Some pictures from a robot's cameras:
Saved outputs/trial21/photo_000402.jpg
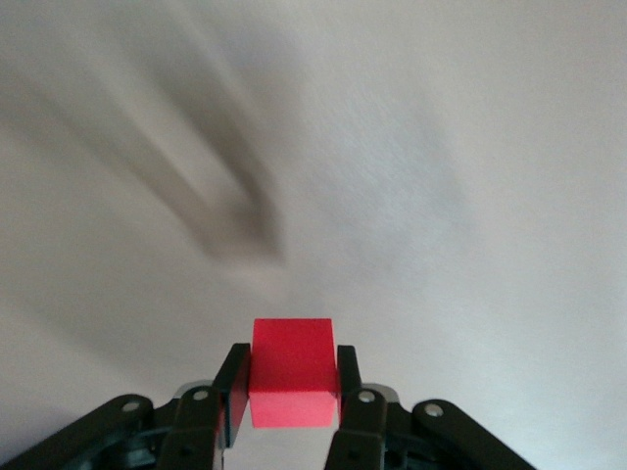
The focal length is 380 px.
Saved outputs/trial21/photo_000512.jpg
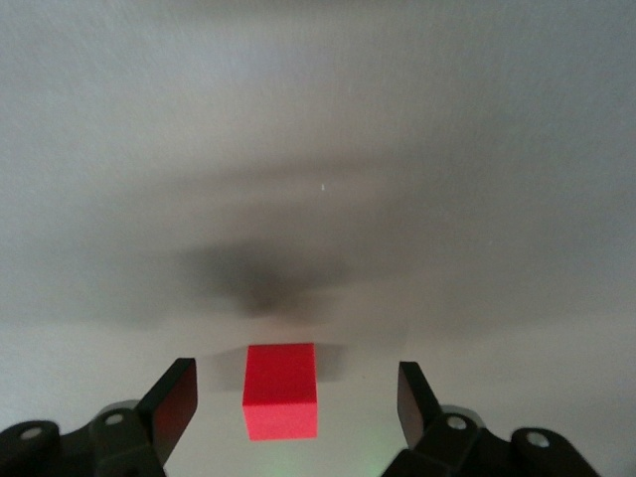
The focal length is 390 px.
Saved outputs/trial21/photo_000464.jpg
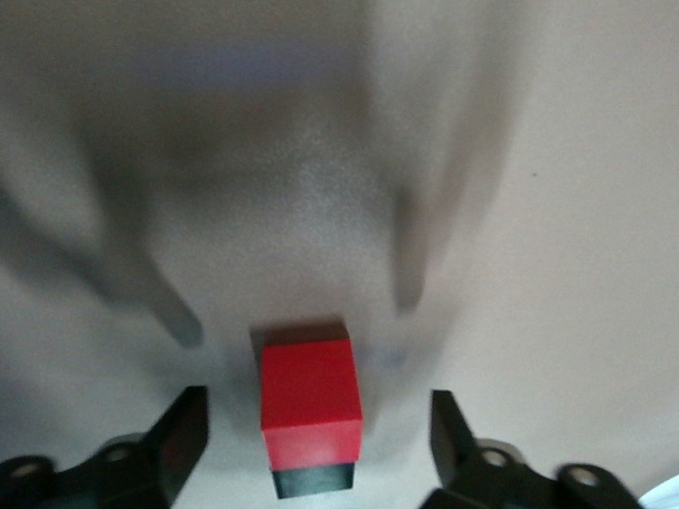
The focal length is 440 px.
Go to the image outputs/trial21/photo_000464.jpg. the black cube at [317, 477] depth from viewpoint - 0.16 m.
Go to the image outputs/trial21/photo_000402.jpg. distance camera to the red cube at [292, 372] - 0.15 m.
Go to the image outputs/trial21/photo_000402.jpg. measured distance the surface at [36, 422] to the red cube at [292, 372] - 0.25 m.
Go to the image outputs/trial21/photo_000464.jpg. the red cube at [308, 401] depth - 0.14 m.
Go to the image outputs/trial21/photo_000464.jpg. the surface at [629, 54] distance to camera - 0.10 m.
